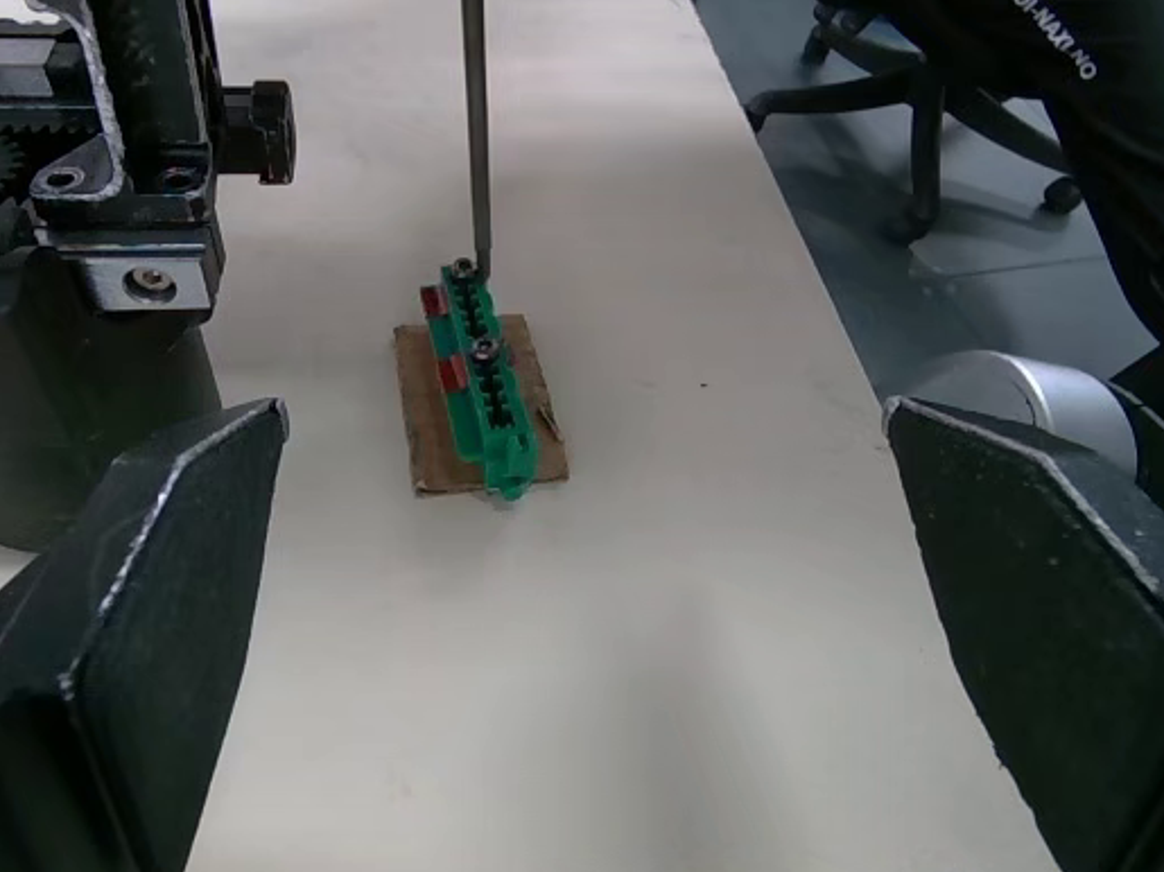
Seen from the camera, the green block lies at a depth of 15 cm.
